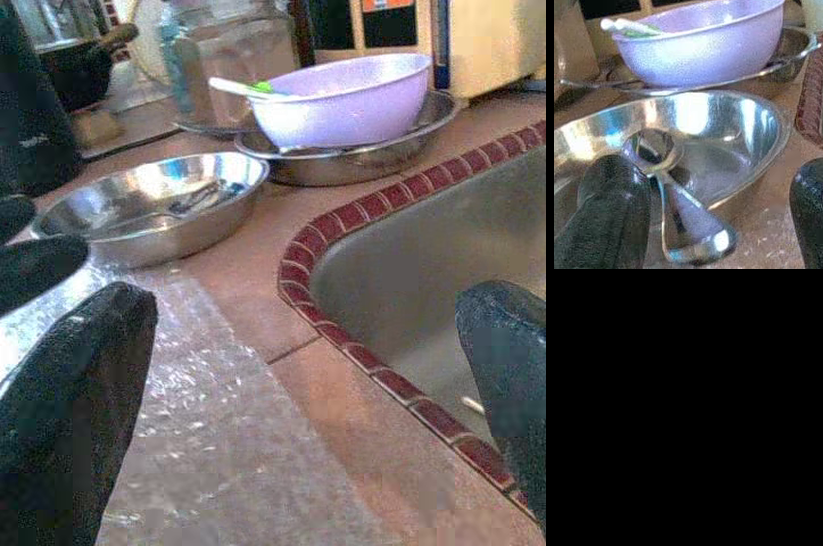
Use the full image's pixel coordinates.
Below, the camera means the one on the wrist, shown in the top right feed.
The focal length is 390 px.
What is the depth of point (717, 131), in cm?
23.7
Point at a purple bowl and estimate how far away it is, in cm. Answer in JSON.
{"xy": [702, 37], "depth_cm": 26.5}
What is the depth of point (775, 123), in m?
0.188
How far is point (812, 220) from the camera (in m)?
0.089
